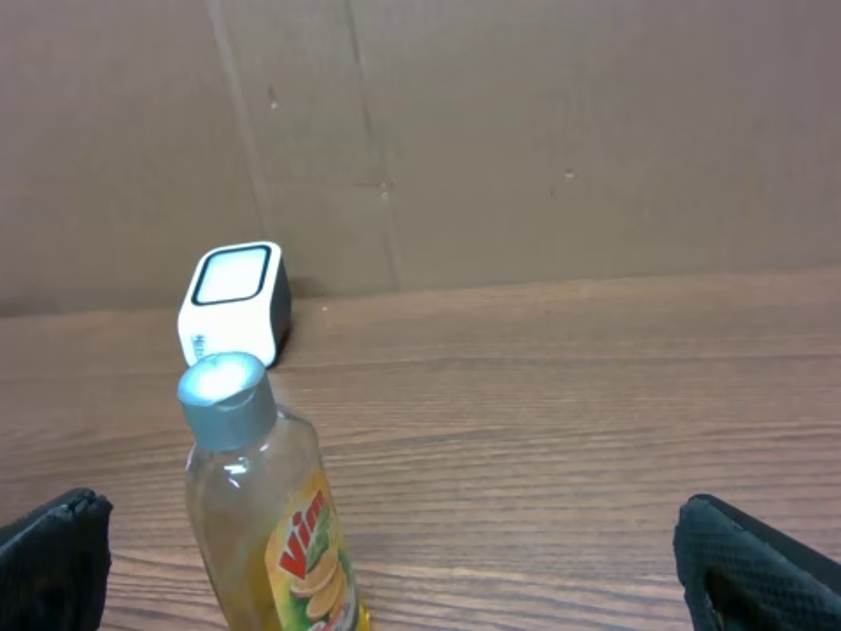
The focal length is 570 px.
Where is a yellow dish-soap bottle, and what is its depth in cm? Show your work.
Pixel: (260, 493)
Edges: (191, 521), (327, 481)
Size in the image = √((327 − 191)² + (521 − 481)²) = 142 px
True size ≈ 5.4 cm
Depth = focal length × true size / size in the image = 570 × 5.4 / 142 = 21.7 cm
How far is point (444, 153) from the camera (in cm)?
58.1
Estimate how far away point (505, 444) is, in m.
0.39
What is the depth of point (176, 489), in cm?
40.0
